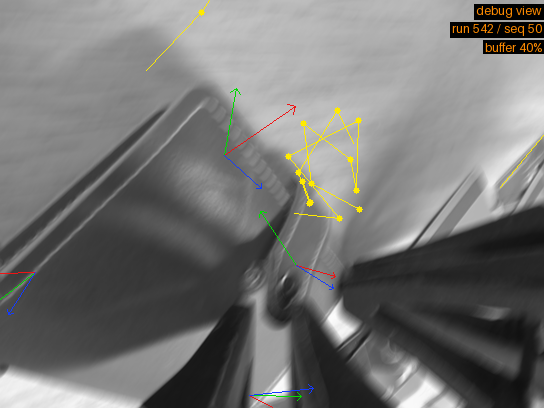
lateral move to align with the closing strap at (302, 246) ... right 0.3 inches
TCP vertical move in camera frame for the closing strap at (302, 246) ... up
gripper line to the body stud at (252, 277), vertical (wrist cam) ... up 0.4 inches
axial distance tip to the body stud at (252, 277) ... 0.2 inches
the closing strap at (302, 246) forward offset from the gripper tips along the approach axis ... 0.4 inches
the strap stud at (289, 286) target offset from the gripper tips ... right 0.2 inches, up 0.4 inches, forward 0.1 inches
